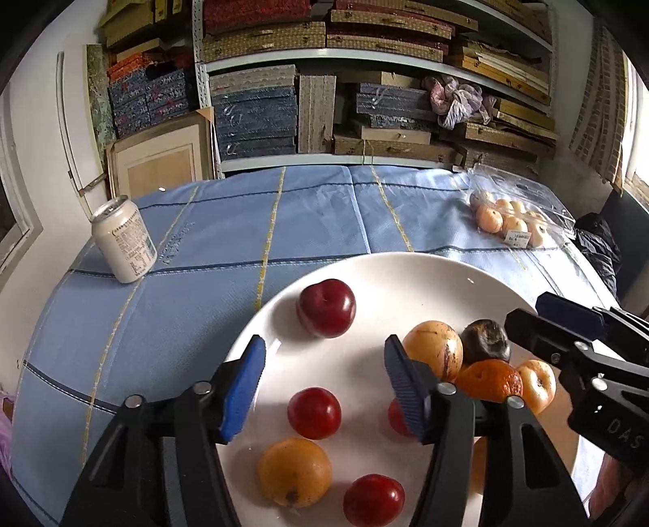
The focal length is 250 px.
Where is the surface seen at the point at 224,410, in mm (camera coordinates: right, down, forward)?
(-32, 43, 66)

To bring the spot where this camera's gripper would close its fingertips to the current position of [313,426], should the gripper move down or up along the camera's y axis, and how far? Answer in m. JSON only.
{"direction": "down", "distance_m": 0.044}

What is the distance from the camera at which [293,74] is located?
82.3cm

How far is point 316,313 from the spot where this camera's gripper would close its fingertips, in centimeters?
2.8

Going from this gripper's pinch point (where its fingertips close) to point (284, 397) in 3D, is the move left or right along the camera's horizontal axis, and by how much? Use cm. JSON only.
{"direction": "left", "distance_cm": 2.6}

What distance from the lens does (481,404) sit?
0.224ft

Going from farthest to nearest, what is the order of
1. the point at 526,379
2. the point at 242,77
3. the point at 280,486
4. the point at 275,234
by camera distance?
the point at 242,77 > the point at 275,234 > the point at 526,379 > the point at 280,486

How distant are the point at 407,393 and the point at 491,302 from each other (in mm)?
150

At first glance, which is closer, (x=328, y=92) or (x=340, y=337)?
(x=340, y=337)

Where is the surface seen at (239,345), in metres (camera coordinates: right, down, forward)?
(-0.053, 0.043, 0.143)

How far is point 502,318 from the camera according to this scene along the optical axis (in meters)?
0.173

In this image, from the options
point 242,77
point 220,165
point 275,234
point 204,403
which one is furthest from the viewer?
point 220,165

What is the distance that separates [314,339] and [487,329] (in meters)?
0.130

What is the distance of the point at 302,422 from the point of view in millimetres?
114

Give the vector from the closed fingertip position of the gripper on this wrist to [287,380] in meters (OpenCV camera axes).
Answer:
(-0.025, 0.033, 0.021)

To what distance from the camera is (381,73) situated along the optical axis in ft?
2.698

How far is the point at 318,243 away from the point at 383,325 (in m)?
0.125

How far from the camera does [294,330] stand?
0.558 ft

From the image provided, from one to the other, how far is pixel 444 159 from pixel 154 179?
1447mm

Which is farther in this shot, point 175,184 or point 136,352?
point 175,184

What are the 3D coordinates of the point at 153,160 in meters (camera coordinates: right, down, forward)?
(-0.807, -0.543, 0.874)

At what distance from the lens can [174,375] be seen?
159 millimetres

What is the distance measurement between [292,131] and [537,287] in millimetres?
1126

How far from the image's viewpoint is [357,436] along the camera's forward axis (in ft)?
0.422

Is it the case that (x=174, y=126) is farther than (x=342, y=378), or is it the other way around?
(x=174, y=126)

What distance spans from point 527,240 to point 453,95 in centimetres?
100.1

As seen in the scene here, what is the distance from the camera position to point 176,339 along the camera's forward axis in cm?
18.3
